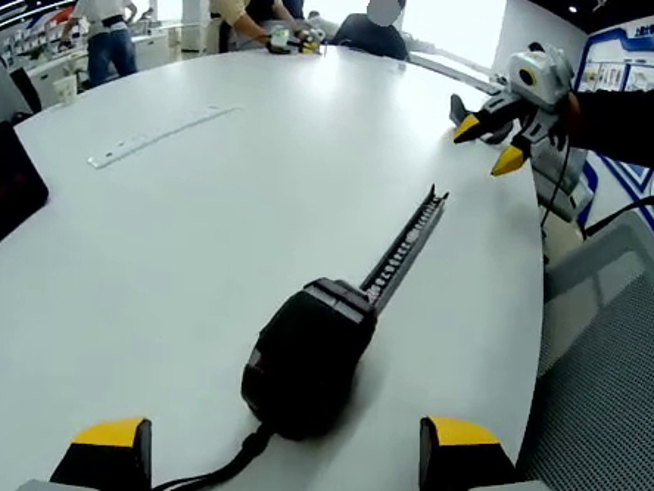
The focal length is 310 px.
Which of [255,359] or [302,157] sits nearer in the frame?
[255,359]

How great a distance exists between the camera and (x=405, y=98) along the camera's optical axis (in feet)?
2.62

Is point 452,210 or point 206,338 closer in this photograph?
point 206,338

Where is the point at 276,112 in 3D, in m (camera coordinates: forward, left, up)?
(0.534, 0.088, 0.246)

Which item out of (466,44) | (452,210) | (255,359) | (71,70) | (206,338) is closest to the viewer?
(255,359)

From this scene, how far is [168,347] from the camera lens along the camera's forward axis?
0.19 metres

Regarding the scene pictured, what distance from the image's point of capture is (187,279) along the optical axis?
236 mm

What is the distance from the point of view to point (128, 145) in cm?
39.1

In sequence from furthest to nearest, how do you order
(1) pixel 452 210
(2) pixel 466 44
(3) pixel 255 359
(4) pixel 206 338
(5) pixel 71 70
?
(2) pixel 466 44
(5) pixel 71 70
(1) pixel 452 210
(4) pixel 206 338
(3) pixel 255 359

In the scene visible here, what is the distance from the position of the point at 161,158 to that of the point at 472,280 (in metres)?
0.41

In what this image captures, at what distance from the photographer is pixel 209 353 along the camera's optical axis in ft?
0.64

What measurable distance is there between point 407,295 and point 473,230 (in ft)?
0.53

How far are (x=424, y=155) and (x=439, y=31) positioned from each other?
4.86m

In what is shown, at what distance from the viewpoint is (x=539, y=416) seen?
8.22 inches

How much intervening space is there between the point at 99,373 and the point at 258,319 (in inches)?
5.03

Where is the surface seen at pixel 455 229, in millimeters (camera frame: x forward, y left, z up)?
(355, -156, 22)

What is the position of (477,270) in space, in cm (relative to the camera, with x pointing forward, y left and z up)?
(30.8, -16.3, -2.3)

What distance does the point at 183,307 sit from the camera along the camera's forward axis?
21.7 centimetres

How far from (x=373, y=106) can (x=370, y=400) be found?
0.63 metres

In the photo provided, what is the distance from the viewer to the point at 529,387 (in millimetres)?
213

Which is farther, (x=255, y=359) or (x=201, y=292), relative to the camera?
(x=201, y=292)

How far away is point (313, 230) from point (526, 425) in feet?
0.88

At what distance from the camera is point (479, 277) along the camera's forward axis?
30.1 cm
